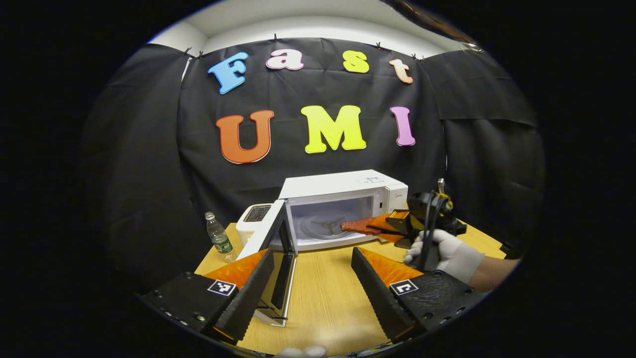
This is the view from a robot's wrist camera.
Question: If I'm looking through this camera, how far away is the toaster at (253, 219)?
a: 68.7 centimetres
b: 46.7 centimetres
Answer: b

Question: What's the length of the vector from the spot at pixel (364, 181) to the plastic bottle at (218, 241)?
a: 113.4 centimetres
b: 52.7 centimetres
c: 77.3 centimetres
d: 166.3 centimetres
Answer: b

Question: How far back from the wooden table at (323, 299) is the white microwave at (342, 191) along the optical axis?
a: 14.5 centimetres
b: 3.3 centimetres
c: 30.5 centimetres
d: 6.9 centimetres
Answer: a

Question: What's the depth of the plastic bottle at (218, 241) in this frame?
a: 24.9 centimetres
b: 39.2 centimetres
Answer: b

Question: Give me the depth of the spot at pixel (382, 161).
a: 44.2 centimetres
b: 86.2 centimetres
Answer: b

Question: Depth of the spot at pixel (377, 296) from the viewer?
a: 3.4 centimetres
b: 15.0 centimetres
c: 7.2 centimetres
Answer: c

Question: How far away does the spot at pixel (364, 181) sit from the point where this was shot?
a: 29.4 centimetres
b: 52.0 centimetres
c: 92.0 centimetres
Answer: b

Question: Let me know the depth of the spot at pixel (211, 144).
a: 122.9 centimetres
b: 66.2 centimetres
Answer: b

